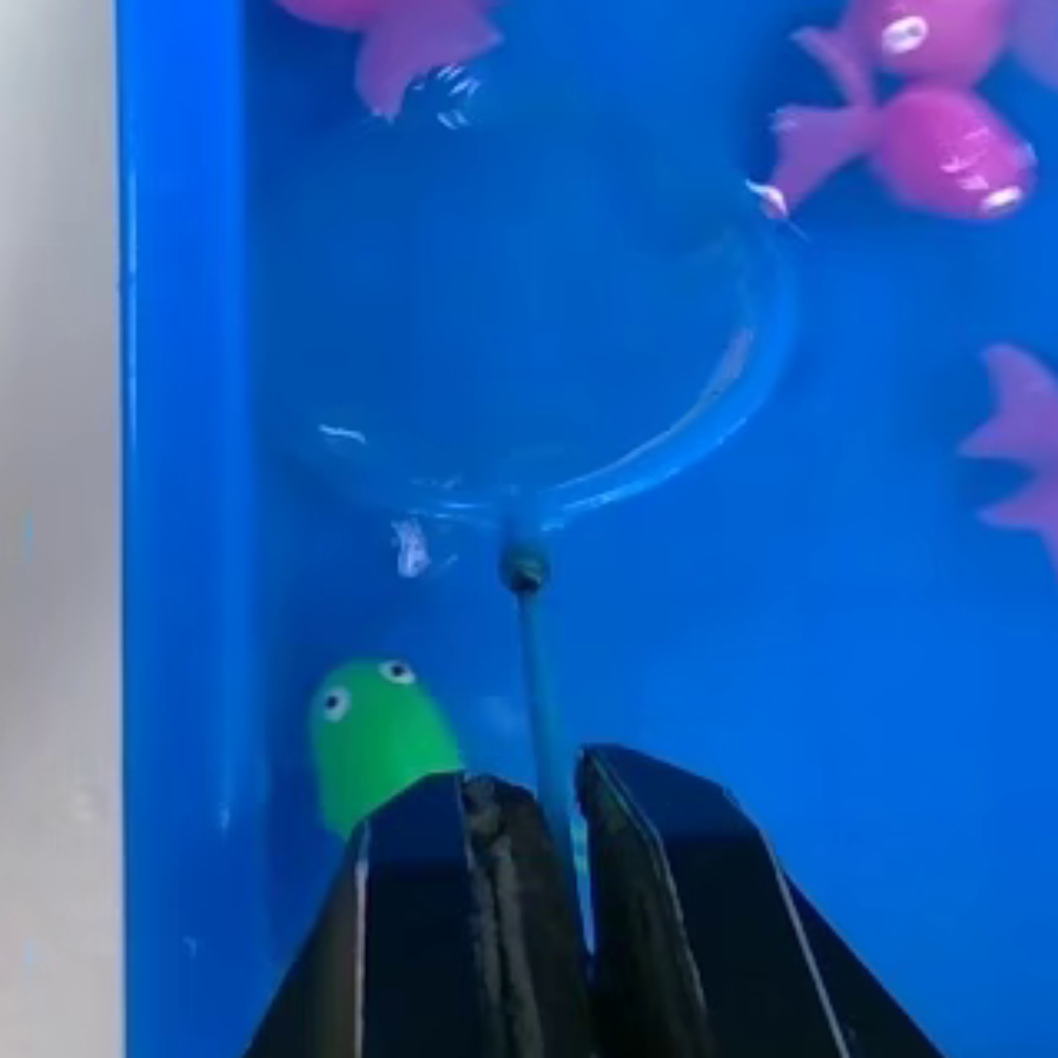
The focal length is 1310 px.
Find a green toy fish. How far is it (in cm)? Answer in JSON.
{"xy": [379, 731], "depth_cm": 13.8}
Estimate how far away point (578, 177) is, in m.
0.166
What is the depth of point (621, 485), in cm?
16.1
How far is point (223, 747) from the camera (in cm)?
12.9
